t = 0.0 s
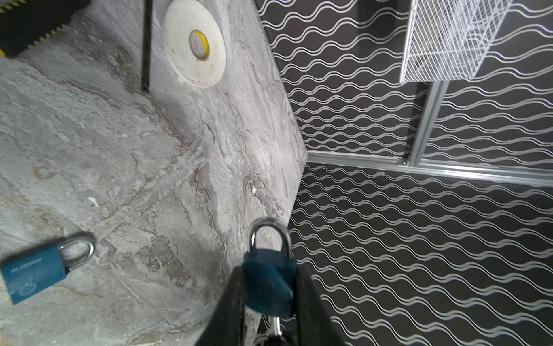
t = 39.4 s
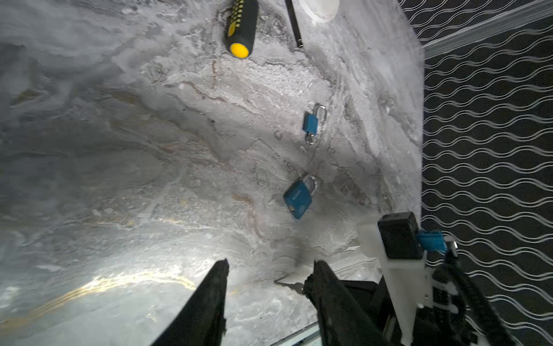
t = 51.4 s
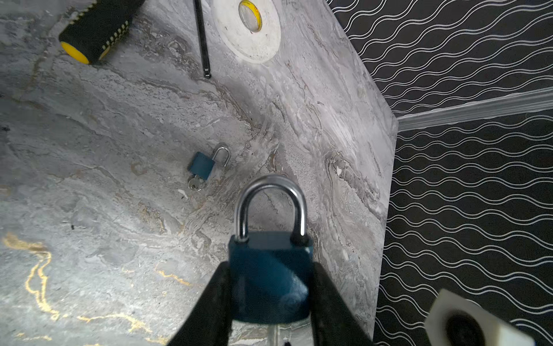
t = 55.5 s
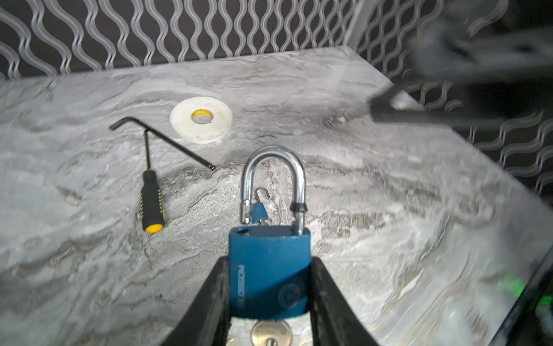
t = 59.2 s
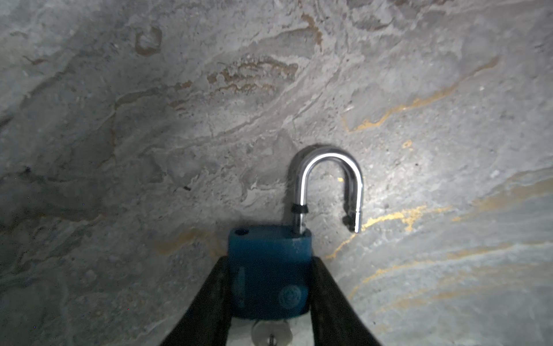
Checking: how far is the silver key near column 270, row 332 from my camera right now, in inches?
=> 3.9 inches
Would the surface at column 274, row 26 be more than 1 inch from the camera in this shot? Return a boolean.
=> true
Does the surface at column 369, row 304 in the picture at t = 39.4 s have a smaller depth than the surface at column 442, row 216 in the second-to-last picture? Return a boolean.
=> true
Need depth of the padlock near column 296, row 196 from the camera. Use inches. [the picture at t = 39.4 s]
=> 10.1 inches
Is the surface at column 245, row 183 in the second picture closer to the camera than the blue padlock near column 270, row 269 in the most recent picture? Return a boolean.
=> false
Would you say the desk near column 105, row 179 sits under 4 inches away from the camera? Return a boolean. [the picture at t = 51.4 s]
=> false
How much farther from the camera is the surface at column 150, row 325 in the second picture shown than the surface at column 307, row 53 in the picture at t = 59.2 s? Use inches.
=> 3.0 inches
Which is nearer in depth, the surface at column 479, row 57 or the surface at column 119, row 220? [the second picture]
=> the surface at column 119, row 220
